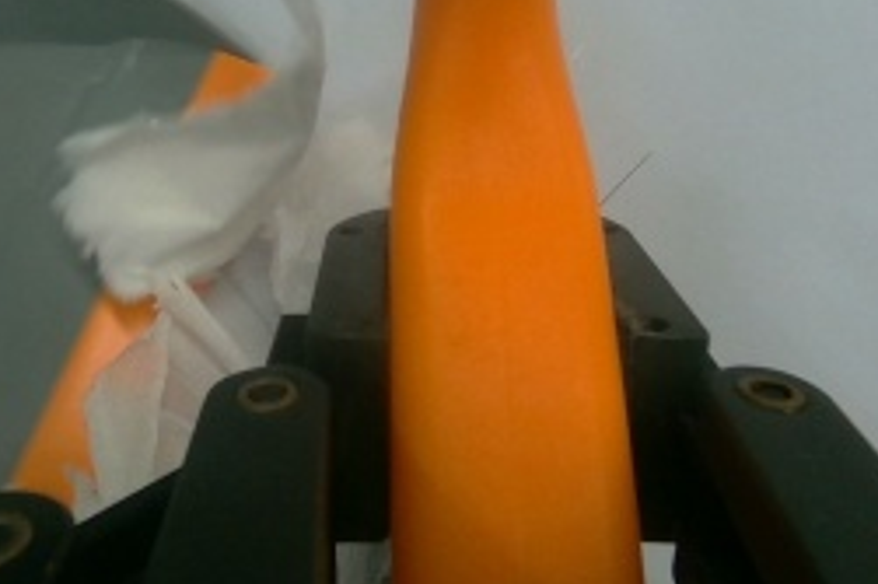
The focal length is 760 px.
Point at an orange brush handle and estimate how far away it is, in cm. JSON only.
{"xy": [512, 459], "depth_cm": 7.0}
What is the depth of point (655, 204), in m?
0.162
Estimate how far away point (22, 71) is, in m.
0.173
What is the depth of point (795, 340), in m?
0.150
